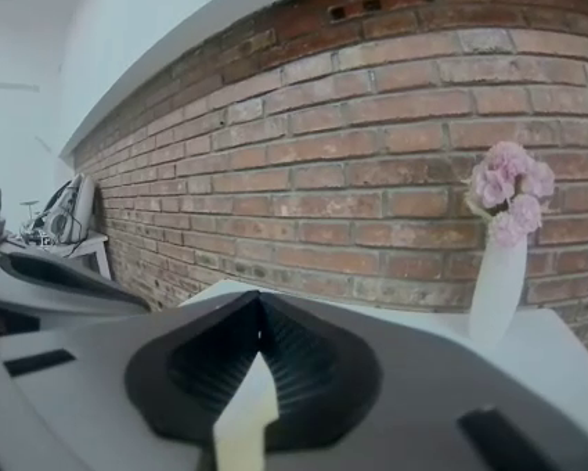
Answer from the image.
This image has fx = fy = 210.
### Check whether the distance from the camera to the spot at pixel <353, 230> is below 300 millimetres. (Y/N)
N.

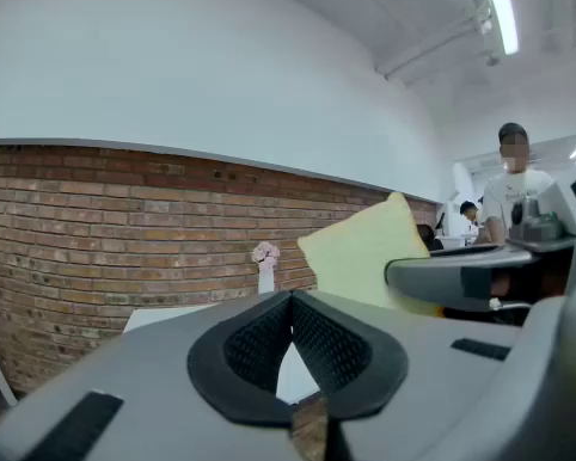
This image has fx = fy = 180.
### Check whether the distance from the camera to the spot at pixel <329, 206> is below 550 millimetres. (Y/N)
N.

